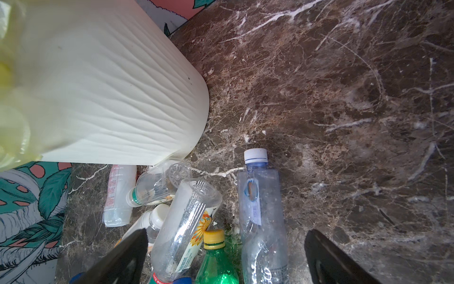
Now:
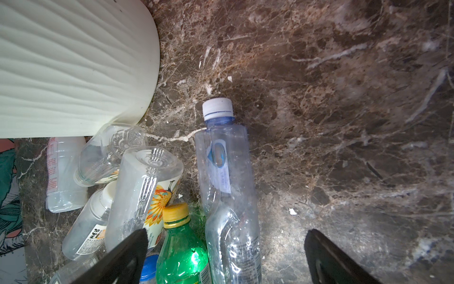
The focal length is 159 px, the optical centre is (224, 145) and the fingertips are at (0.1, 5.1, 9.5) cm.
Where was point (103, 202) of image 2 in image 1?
[152, 221]
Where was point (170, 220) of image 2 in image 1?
[210, 242]
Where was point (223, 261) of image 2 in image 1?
[257, 282]
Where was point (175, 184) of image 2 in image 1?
[215, 211]
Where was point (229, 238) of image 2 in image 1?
[264, 261]
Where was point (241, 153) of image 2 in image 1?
[271, 191]
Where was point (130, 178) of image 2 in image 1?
[185, 203]
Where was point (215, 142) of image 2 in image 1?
[249, 180]
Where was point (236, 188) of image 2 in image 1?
[266, 221]
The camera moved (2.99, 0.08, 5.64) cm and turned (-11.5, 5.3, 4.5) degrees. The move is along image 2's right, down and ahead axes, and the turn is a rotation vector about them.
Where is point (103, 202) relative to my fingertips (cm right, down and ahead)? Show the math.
Match in image 1: (152, 221)
Lens distortion: small
Corrected for the turn = (152, 221) rotated by (11.5, -5.3, -4.5) degrees = (145, 193)
Shift in x = 145 - 103 = 42 px
Pixels from centre = 145 - 224 = -79 px
Depth = (focal length · move right - pixels from centre · move ahead) / shift = (159 · 2.99 - (-79) · 5.64) / 42 = (475.41 - (-445.56)) / 42 = 920.97 / 42 = 21.9 cm
Right of the camera ≈ -16.6 cm
Down from the camera ≈ 7.3 cm
Offset = (right, down, depth) - fingertips = (-16.6, 7.3, 21.9) - (0.1, 5.1, 9.5) = (-16.7, 2.2, 12.4) cm
Is that point where the fingertips would close? no
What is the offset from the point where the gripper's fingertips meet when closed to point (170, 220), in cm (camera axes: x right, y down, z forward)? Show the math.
Match in image 1: (210, 242)
Lens distortion: small
Corrected for the turn = (210, 242) rotated by (11.5, -5.3, -4.5) degrees = (203, 204)
Shift in x = 203 - 170 = 33 px
Pixels from centre = 203 - 224 = -21 px
Depth = (focal length · move right - pixels from centre · move ahead) / shift = (159 · 2.99 - (-21) · 5.64) / 33 = (475.41 - (-118.44)) / 33 = 593.85 / 33 = 18.0 cm
Right of the camera ≈ -6.1 cm
Down from the camera ≈ 7.8 cm
Offset = (right, down, depth) - fingertips = (-6.1, 7.8, 18.0) - (0.1, 5.1, 9.5) = (-6.2, 2.7, 8.5) cm
Is that point where the fingertips would close? no
